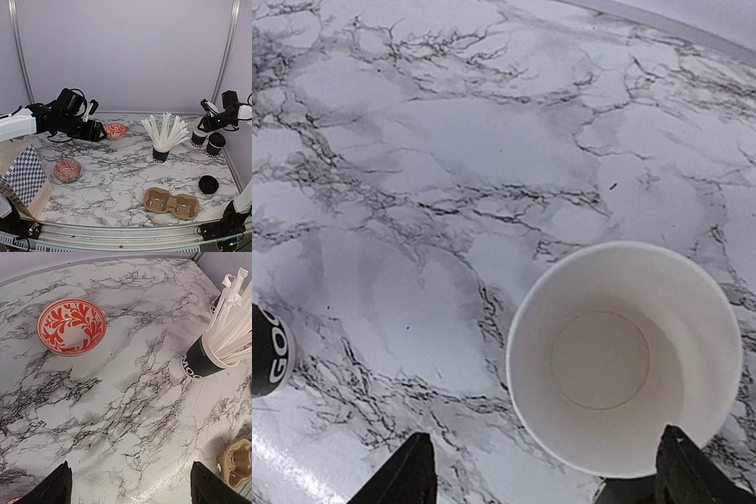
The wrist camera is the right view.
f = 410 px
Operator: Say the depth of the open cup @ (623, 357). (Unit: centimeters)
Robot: 23.1
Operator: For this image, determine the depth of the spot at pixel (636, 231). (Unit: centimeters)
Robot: 26.1
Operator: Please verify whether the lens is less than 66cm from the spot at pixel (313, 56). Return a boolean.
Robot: True
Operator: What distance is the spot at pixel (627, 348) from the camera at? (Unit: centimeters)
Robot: 23.2
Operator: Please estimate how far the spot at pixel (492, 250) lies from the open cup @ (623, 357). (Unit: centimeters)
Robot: 10.8
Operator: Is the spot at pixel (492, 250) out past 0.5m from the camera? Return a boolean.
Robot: False
